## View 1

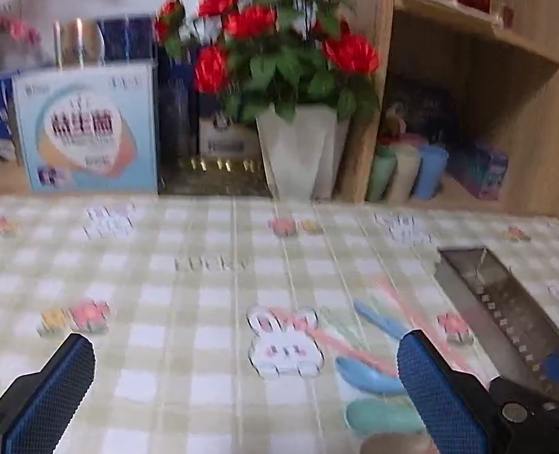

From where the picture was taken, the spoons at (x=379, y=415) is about 27cm away.
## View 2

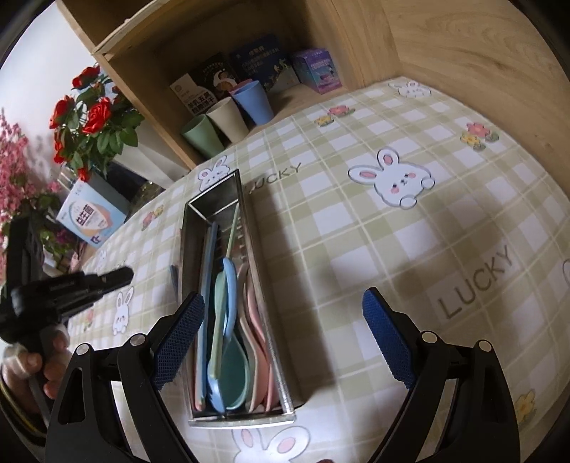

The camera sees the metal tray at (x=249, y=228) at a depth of 21cm.
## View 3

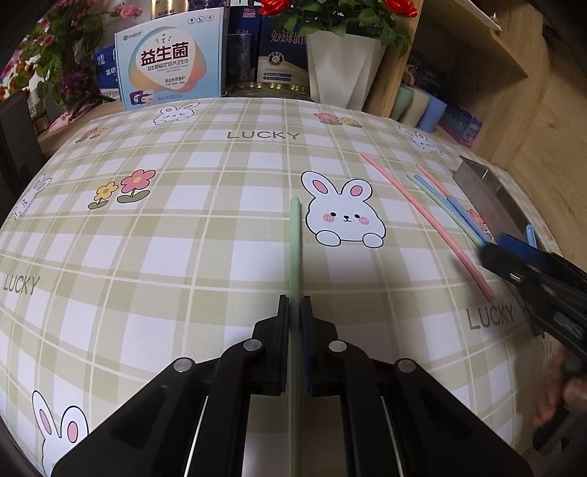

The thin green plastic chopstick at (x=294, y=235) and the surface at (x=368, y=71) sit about 40cm from each other.
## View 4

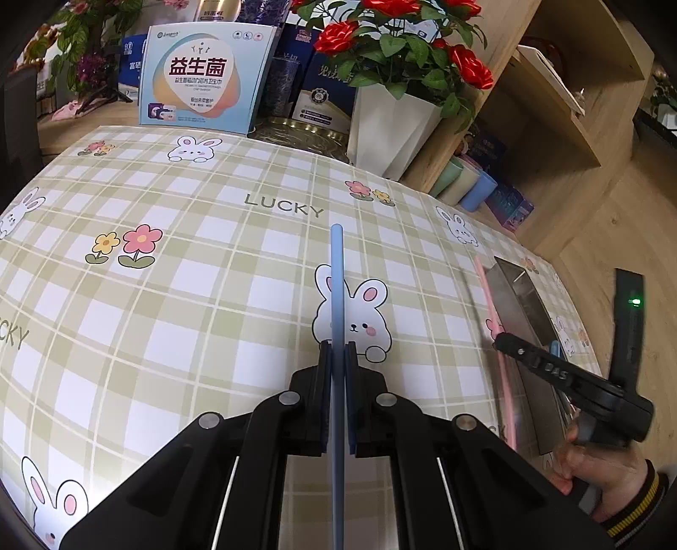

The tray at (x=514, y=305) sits 28cm from the camera.
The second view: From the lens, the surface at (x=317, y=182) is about 26cm away.
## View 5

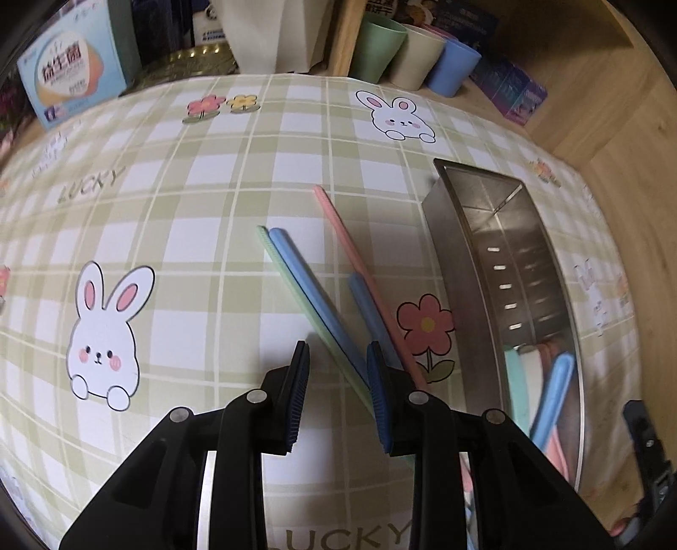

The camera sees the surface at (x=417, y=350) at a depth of 14cm.
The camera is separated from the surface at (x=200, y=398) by 11cm.
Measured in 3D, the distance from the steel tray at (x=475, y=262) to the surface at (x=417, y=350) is 6cm.
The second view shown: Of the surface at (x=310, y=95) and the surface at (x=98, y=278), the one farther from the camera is the surface at (x=310, y=95).
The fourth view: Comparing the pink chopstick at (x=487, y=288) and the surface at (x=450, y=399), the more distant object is the pink chopstick at (x=487, y=288).
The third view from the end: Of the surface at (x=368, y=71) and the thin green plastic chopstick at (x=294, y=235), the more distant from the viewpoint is the surface at (x=368, y=71).
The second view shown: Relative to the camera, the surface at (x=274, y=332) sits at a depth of 15cm.
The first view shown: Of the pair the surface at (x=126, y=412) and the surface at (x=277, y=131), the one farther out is the surface at (x=277, y=131).
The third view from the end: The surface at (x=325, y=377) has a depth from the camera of 7cm.
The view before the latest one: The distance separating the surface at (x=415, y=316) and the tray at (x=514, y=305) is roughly 16cm.
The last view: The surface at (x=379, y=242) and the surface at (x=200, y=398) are 14cm apart.
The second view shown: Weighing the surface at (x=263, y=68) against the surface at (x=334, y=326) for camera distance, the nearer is the surface at (x=334, y=326).
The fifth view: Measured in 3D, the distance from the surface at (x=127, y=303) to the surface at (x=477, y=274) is 20cm.
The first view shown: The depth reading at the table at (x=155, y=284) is 41cm.
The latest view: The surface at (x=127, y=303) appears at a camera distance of 12cm.
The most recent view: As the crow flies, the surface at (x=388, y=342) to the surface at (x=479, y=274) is 6cm.
